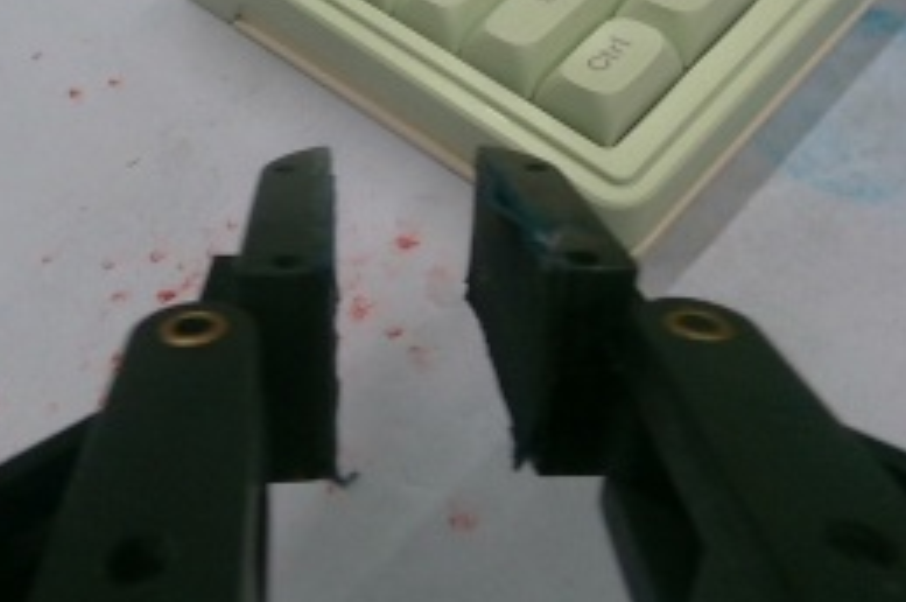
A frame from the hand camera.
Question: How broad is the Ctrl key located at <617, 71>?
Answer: 23 millimetres

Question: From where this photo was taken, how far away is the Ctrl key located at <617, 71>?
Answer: 135 millimetres

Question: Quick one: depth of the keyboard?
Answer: 144 millimetres

